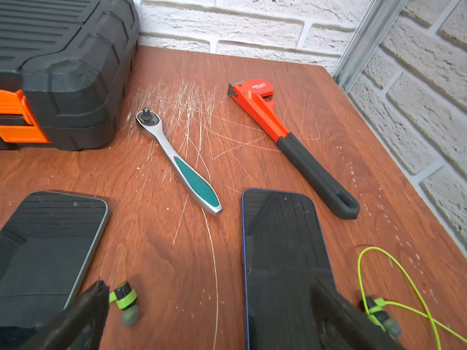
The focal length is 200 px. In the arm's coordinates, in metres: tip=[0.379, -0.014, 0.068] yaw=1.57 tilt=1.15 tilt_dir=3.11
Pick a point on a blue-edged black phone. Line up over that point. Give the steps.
Blue-edged black phone: at (283, 265)
Spot straight below the gripper: (203, 311)
Error right in the image ≈ 0.060 m
Error up in the image ≈ 0.030 m
Image right, in the arm's axes = (cos(yaw), sin(yaw)) = (cos(1.57), sin(1.57)) = (0.001, 1.000)
Image up, in the arm's axes = (-sin(yaw), cos(yaw)) = (-1.000, 0.001)
Move = error right · image right + error up · image up = 0.060 · (0.001, 1.000) + 0.030 · (-1.000, 0.001) = (-0.030, 0.060) m
New position = tip + move = (0.379, -0.014) + (-0.030, 0.060) = (0.349, 0.046) m
Distance to move = √((-0.030)² + 0.060²) = 0.067 m
Lined up already (within 0.02 m)? 0.067 ≥ 0.02, so no
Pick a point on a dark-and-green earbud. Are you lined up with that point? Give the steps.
Dark-and-green earbud: at (126, 298)
Spot straight below the gripper: (203, 311)
Error right in the image ≈ -0.052 m
Error up in the image ≈ 0.005 m
Image right, in the arm's axes = (cos(yaw), sin(yaw)) = (cos(1.57), sin(1.57)) = (0.001, 1.000)
Image up, in the arm's axes = (-sin(yaw), cos(yaw)) = (-1.000, 0.001)
Move = error right · image right + error up · image up = -0.052 · (0.001, 1.000) + 0.005 · (-1.000, 0.001) = (-0.005, -0.052) m
New position = tip + move = (0.379, -0.014) + (-0.005, -0.052) = (0.374, -0.066) m
Distance to move = √((-0.005)² + (-0.052)²) = 0.052 m
Lined up (within 0.02 m)? 0.052 ≥ 0.02, so no
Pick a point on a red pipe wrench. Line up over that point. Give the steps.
Red pipe wrench: at (274, 124)
Spot straight below the gripper: (203, 311)
Error right in the image ≈ 0.083 m
Error up in the image ≈ 0.189 m
Image right, in the arm's axes = (cos(yaw), sin(yaw)) = (cos(1.57), sin(1.57)) = (0.001, 1.000)
Image up, in the arm's axes = (-sin(yaw), cos(yaw)) = (-1.000, 0.001)
Move = error right · image right + error up · image up = 0.083 · (0.001, 1.000) + 0.189 · (-1.000, 0.001) = (-0.189, 0.083) m
New position = tip + move = (0.379, -0.014) + (-0.189, 0.083) = (0.190, 0.069) m
Distance to move = √((-0.189)² + 0.083²) = 0.206 m
Lined up already (within 0.02 m)? 0.206 ≥ 0.02, so no
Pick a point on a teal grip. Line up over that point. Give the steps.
Teal grip: at (181, 162)
Spot straight below the gripper: (203, 311)
Error right in the image ≈ -0.028 m
Error up in the image ≈ 0.120 m
Image right, in the arm's axes = (cos(yaw), sin(yaw)) = (cos(1.57), sin(1.57)) = (0.001, 1.000)
Image up, in the arm's axes = (-sin(yaw), cos(yaw)) = (-1.000, 0.001)
Move = error right · image right + error up · image up = -0.028 · (0.001, 1.000) + 0.120 · (-1.000, 0.001) = (-0.120, -0.028) m
New position = tip + move = (0.379, -0.014) + (-0.120, -0.028) = (0.259, -0.042) m
Distance to move = √((-0.120)² + (-0.028)²) = 0.123 m
Lined up already (within 0.02 m)? 0.123 ≥ 0.02, so no
